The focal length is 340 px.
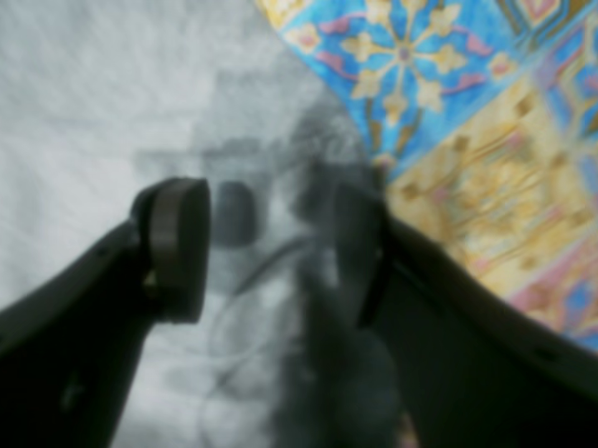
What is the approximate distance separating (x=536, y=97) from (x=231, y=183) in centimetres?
16.0

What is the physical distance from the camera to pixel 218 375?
0.170 m

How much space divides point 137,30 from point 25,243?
109mm

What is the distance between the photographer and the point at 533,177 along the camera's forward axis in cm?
18.9

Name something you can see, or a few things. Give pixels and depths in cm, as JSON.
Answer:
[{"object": "tablecloth", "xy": [489, 156], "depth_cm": 18.3}]

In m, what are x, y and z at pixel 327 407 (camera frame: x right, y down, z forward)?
(0.014, 0.098, 0.184)

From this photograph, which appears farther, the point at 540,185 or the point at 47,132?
the point at 540,185

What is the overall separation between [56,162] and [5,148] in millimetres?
23

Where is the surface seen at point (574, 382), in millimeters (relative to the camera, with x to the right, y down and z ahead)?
(37, 21, 49)

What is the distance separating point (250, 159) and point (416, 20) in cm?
10.3

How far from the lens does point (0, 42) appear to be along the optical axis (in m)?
0.136

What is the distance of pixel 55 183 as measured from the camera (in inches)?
5.72

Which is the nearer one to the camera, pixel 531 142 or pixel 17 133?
pixel 17 133

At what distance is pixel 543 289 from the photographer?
0.653 feet

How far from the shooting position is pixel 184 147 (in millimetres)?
154

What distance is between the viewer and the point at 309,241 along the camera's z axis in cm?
17.1

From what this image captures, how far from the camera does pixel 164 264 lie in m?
0.082

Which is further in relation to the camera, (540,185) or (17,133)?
(540,185)
